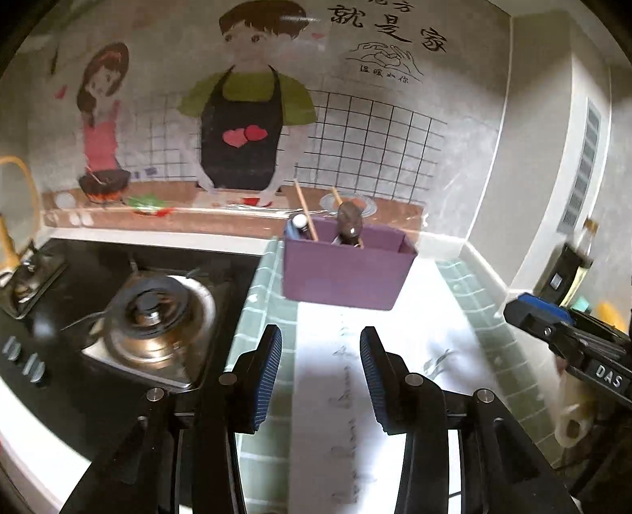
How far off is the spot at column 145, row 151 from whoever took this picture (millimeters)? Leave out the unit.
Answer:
414
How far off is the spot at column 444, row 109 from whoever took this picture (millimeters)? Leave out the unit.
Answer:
385
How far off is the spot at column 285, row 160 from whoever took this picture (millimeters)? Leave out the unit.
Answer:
451
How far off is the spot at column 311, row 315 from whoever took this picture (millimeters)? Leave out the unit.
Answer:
356
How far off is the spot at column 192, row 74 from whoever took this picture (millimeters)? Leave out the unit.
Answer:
340
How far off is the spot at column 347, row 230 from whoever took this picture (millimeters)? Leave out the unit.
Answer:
356
